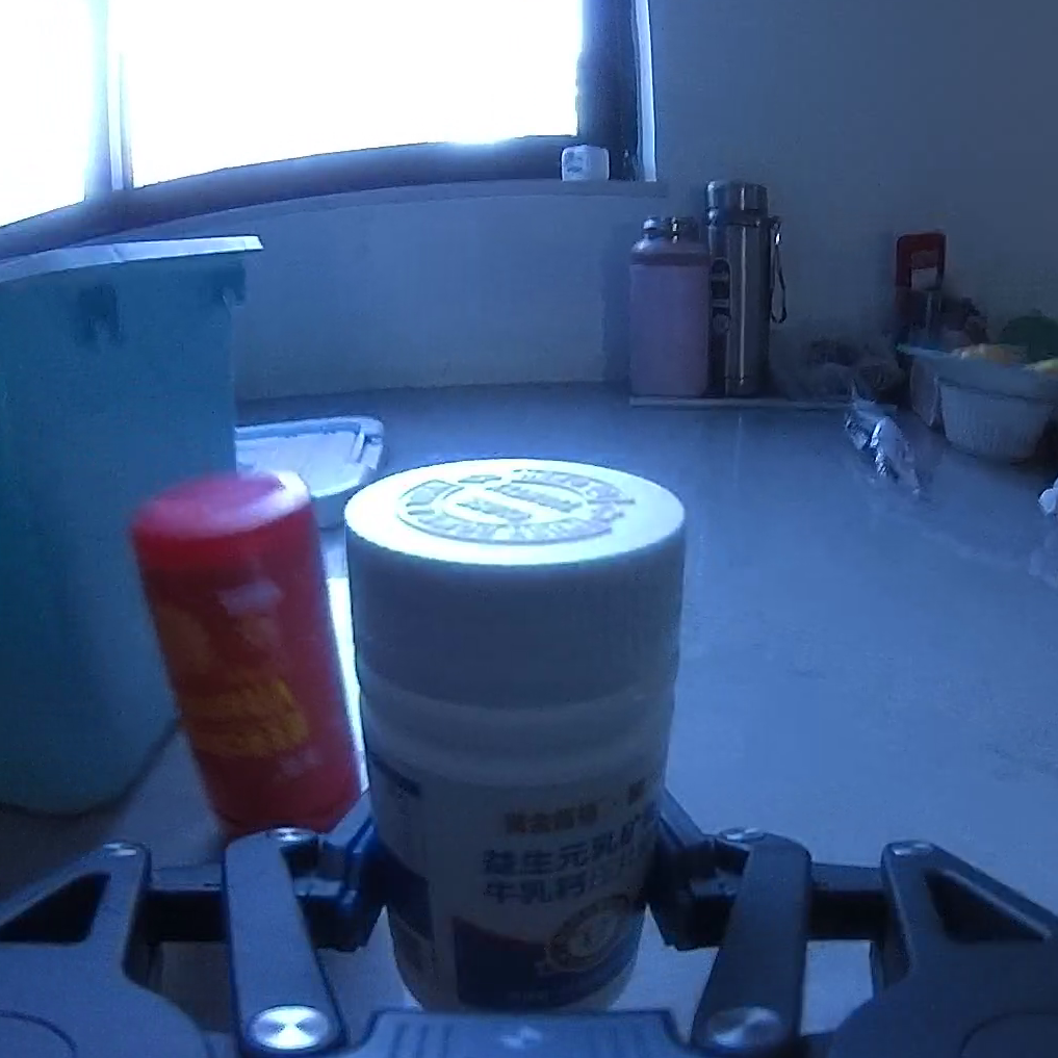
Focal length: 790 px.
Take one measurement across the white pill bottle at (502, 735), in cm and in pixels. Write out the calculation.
True size ≈ 3.8 cm
Edges: (363, 735), (671, 735)
Size in the image = 671 - 363 = 308 px
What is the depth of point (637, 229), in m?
0.781
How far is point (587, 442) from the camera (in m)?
0.622
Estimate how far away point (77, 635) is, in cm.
21.1
